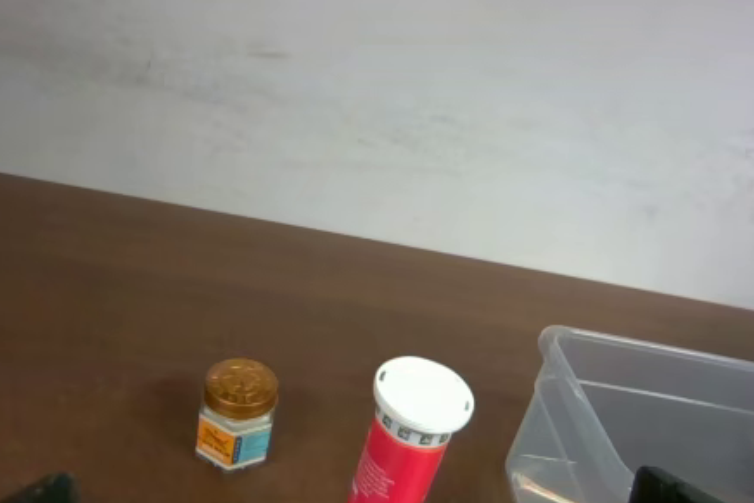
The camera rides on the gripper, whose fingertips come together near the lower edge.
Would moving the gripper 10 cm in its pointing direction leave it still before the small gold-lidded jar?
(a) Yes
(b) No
a
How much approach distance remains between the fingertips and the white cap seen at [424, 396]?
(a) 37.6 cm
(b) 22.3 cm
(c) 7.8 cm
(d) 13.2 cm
c
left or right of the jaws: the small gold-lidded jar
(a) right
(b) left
b
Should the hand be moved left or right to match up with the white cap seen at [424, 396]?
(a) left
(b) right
b
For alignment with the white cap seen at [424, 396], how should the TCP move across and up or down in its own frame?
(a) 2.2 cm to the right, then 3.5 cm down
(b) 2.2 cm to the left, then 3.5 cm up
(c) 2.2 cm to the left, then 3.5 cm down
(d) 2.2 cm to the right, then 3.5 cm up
a
